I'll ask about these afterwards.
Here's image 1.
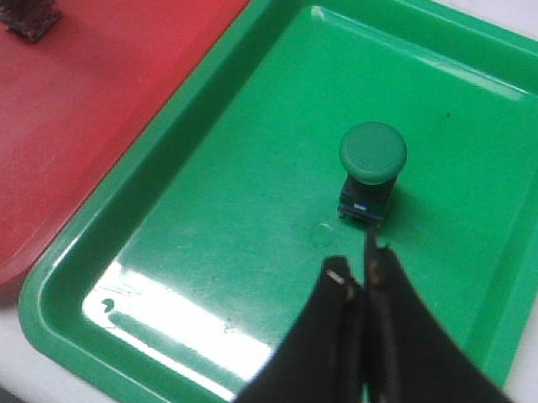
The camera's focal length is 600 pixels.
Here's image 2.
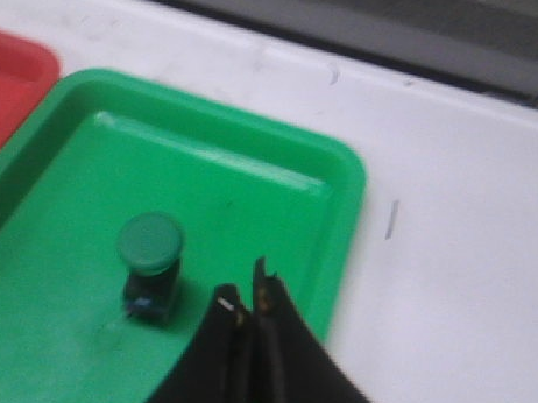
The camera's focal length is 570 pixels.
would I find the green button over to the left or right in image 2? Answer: Left.
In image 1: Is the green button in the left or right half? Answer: Right.
